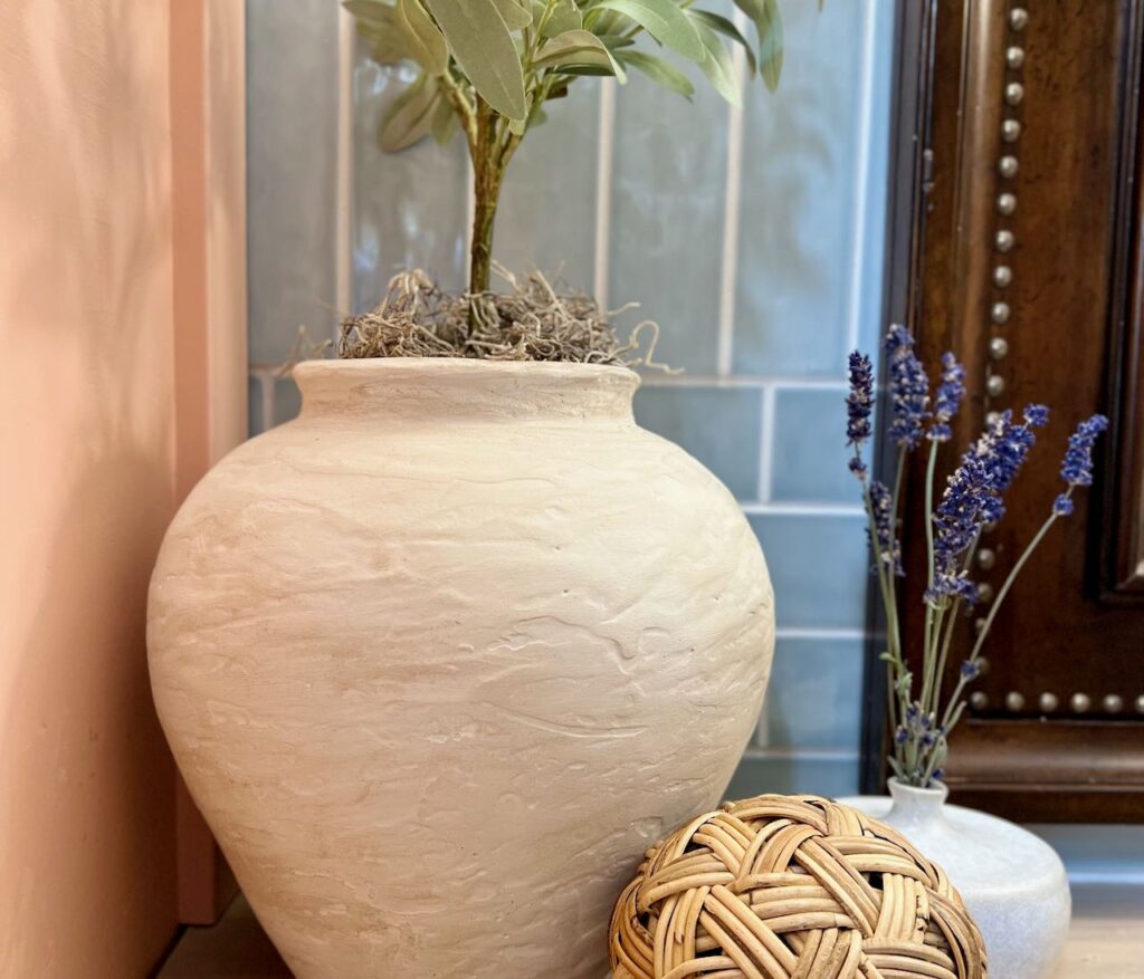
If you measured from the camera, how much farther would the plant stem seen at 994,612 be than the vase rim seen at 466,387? roughly 13 cm
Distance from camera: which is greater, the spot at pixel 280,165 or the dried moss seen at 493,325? the spot at pixel 280,165
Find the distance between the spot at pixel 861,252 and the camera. roughly 76 cm
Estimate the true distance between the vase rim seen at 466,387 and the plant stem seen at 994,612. roughly 28 cm
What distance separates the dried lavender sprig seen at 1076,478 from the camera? roughly 64 cm
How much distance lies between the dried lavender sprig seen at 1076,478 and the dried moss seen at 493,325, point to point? roughly 26 cm
